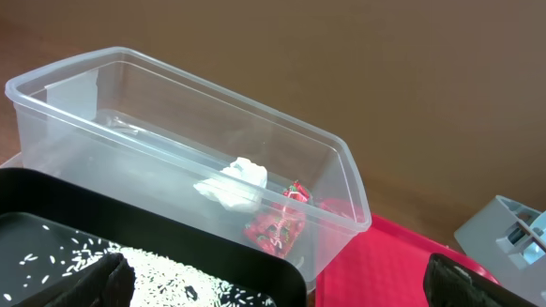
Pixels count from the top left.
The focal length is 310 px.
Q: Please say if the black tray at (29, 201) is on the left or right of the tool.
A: left
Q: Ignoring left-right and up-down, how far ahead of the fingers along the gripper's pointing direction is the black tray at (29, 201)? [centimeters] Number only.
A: 14.2
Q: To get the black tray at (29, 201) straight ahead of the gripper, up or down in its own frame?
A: down
